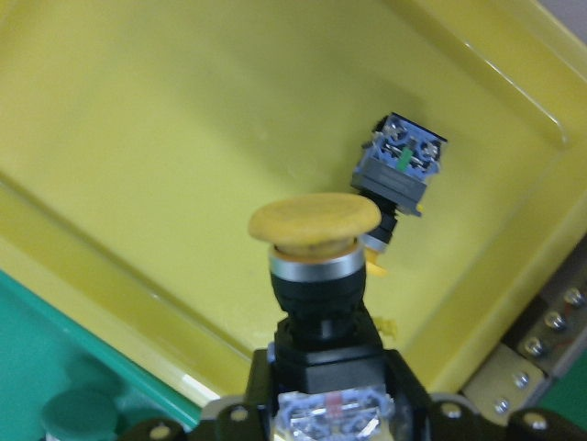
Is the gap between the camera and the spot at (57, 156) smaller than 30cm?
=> yes
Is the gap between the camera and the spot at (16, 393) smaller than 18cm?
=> no
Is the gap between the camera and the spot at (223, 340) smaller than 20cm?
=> no
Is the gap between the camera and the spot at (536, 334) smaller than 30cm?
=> yes
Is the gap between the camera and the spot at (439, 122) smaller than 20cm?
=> no
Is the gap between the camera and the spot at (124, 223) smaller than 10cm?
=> no
